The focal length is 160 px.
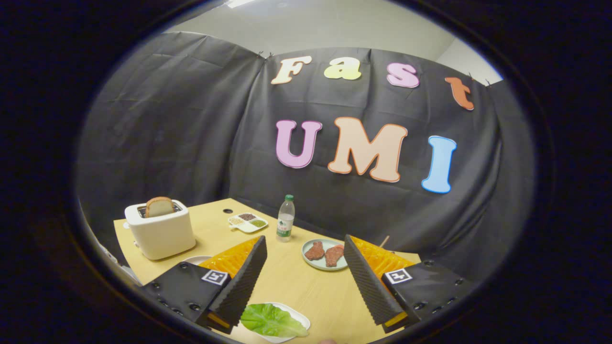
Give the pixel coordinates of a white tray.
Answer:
(299, 316)

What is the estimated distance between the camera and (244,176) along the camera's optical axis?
1.02 meters

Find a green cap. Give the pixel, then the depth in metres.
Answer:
(289, 198), 0.593 metres

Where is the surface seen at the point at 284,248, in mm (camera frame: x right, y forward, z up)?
(-104, 569, -324)

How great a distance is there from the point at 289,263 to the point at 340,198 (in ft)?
1.48

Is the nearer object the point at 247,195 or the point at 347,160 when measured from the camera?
the point at 347,160

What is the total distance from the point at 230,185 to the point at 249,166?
21.6 cm

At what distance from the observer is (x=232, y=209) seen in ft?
2.66

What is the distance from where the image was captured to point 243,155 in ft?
3.31

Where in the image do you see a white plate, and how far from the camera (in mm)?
(194, 259), 311 mm

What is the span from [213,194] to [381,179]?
1.07 metres

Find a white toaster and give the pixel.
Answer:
(159,234)

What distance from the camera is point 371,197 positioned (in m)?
0.72

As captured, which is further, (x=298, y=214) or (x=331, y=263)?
(x=298, y=214)

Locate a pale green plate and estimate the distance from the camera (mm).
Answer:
(315, 263), 459 mm

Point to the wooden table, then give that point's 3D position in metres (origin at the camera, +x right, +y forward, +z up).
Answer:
(287, 282), at (-0.072, 0.378, -0.370)

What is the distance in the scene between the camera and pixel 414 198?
0.62 meters

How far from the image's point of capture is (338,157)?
0.78 metres

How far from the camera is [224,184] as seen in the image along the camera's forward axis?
40.68 inches

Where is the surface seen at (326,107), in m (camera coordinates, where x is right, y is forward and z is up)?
(0.091, 0.786, 0.453)

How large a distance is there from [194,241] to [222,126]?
883 mm

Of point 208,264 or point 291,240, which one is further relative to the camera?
point 291,240

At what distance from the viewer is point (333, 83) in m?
0.76
